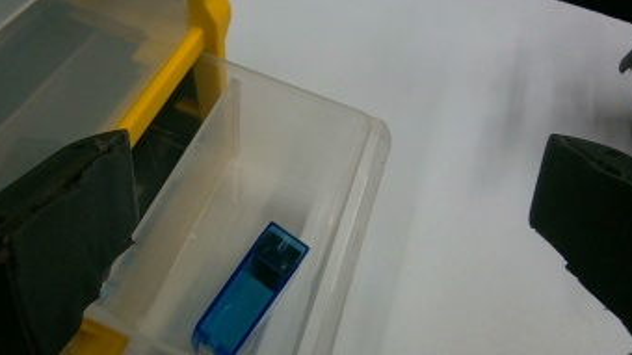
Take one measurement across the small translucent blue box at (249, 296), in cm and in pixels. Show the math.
Real span: about 2.0 cm
Edges: (227, 280), (266, 309)
Span in the image = sqrt((266 - 227)^2 + (309 - 280)^2) = 49 px
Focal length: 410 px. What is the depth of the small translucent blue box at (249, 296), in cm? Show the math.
Distance = focal length * real span / span in the image = 410 * 2.0 / 49 = 16.7 cm
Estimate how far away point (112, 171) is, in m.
0.077
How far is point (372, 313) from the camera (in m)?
0.234
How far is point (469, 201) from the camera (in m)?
0.282
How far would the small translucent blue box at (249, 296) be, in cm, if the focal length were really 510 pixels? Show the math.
Distance = focal length * real span / span in the image = 510 * 2.0 / 49 = 20.8 cm
